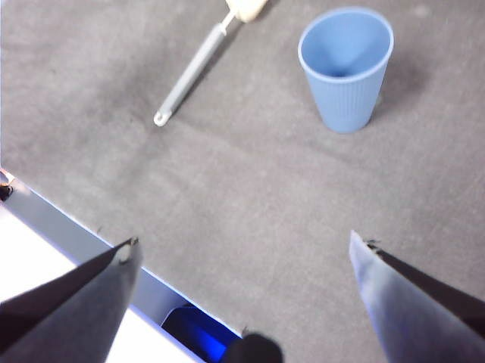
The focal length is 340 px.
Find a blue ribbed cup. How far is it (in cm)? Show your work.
Position in the image: (345, 45)
Edge pixels: (298, 53), (382, 79)
Size in pixels = √((382 − 298)² + (79 − 53)²) = 88 px
Physical size ≈ 8.0 cm
Depth = focal length × physical size / size in pixels = 340 × 8.0 / 88 = 30.9 cm
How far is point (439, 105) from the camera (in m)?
0.375
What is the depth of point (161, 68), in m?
0.507
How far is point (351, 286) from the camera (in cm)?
32.7
